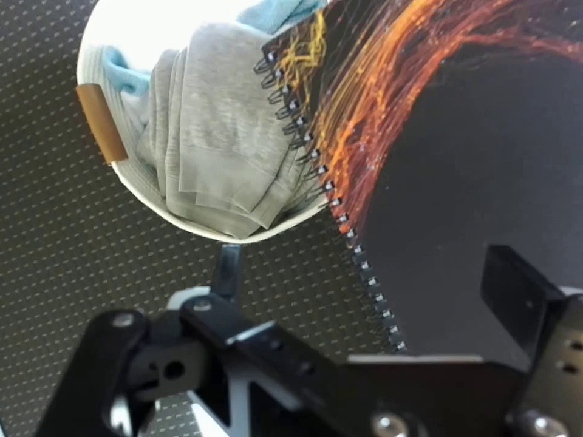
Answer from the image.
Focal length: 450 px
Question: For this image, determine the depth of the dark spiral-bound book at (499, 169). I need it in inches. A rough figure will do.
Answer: 8 inches

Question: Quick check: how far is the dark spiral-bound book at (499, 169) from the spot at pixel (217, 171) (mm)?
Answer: 467 millimeters

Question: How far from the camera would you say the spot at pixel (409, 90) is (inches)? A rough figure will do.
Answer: 8 inches

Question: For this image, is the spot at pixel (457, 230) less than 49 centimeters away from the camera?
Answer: yes

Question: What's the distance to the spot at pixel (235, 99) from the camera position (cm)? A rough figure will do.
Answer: 59 centimeters

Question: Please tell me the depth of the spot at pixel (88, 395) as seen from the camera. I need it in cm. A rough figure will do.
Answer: 8 centimeters

